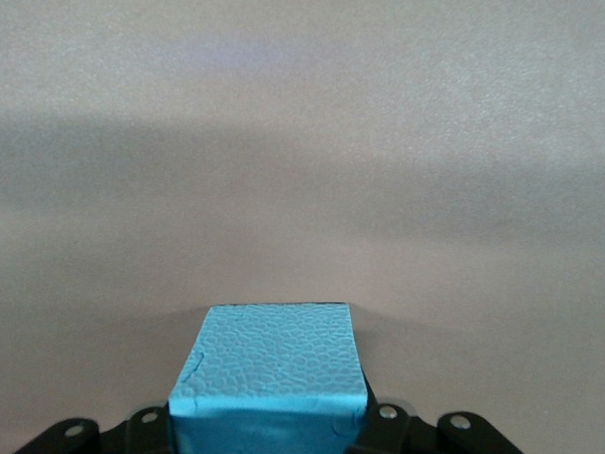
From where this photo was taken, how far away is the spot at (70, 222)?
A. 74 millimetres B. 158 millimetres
B.
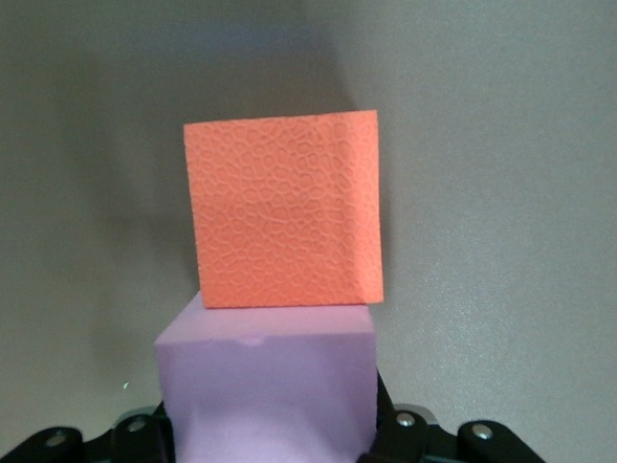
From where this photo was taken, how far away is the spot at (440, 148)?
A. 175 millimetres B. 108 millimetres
A.
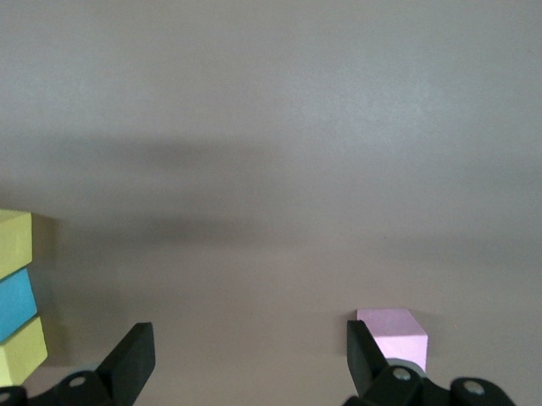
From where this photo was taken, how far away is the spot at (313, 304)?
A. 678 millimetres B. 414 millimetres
B.
